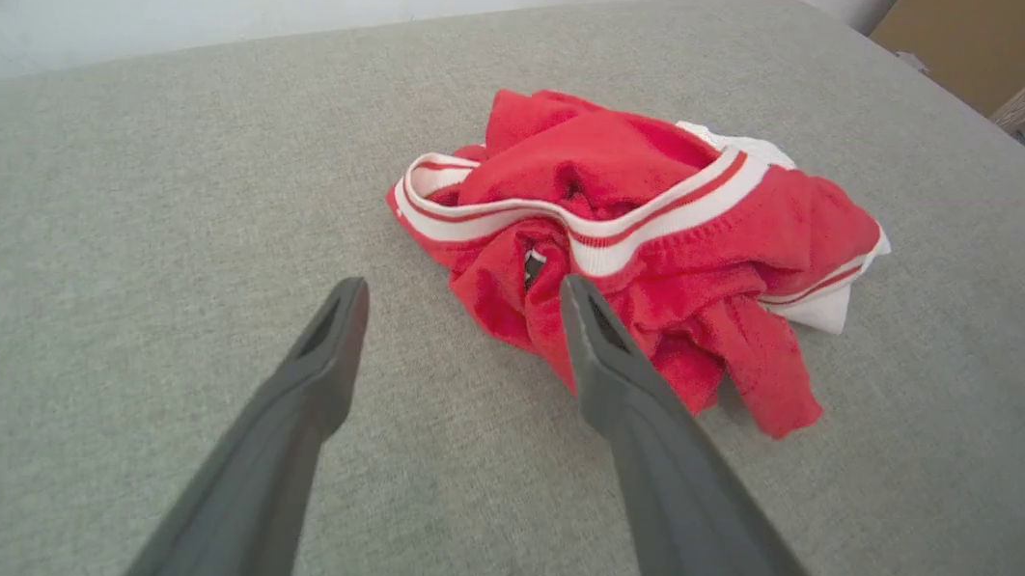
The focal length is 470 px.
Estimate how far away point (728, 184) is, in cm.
16.5
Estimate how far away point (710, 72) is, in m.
0.367
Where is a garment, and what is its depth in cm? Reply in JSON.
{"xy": [714, 239], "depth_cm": 15.9}
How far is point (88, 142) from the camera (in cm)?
23.8
